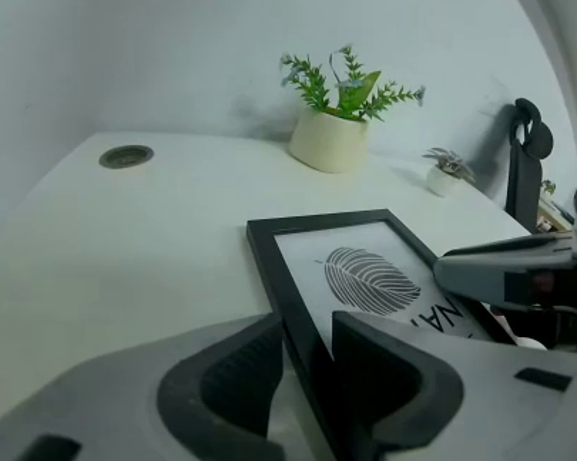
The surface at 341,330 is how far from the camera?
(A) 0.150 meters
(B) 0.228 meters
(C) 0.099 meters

C

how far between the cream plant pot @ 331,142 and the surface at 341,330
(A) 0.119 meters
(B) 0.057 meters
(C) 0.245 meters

C

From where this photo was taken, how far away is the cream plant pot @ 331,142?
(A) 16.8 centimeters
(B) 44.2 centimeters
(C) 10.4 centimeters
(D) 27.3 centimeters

D

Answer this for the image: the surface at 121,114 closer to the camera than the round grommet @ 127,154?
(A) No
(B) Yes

A

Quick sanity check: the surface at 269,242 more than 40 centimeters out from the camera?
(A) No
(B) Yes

A

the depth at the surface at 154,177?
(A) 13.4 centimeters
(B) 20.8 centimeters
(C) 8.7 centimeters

B

